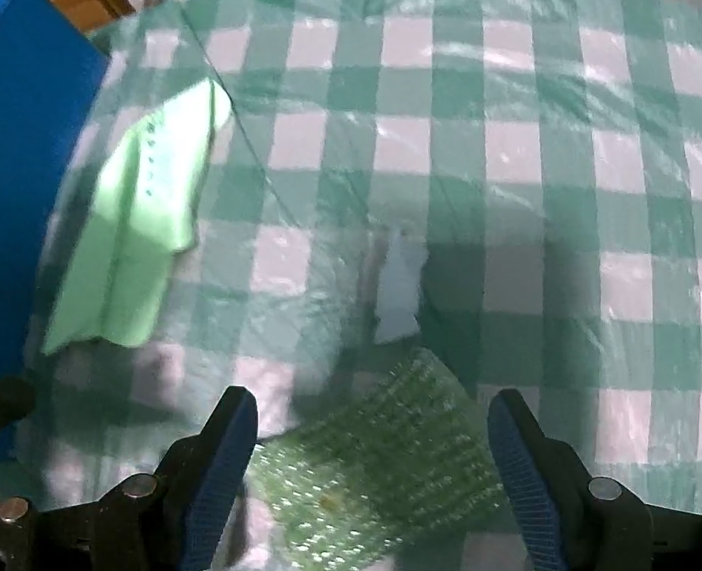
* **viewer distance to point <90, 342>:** 0.229m
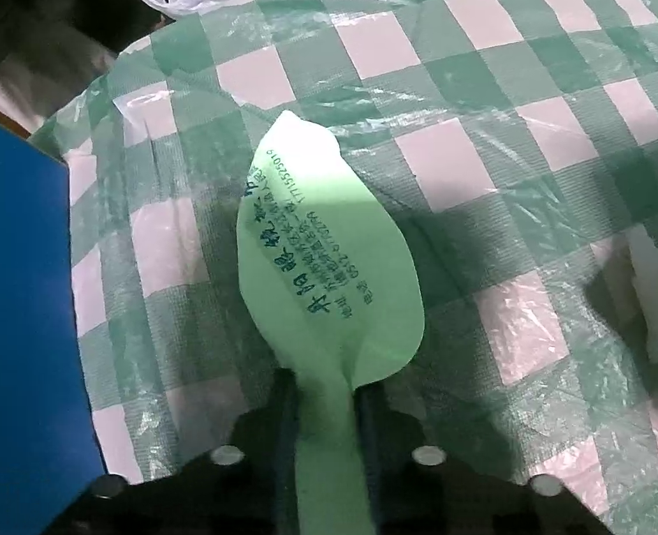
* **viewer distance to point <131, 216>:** 0.143m
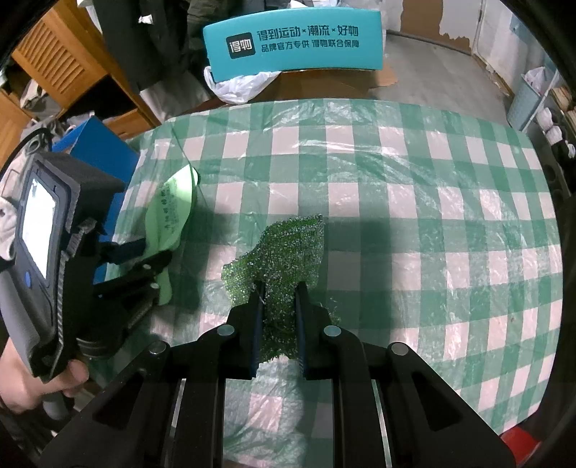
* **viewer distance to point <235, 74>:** 0.361m
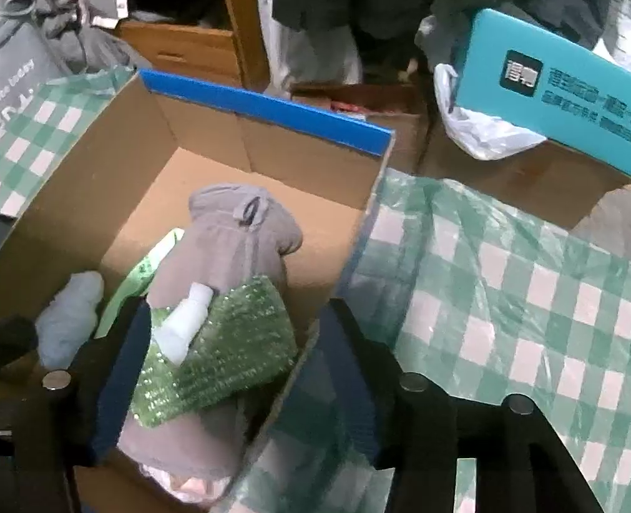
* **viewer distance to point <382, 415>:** 0.075m
